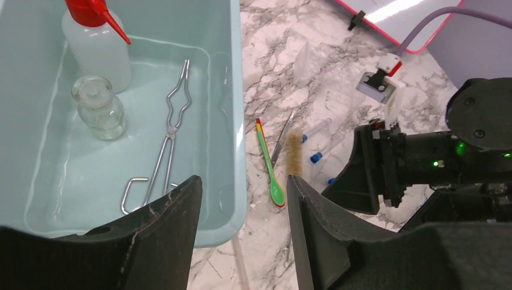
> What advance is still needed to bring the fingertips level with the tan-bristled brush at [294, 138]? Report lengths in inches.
about 7.6 inches
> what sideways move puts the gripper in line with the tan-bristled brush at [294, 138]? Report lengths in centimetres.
right by 6.5 centimetres
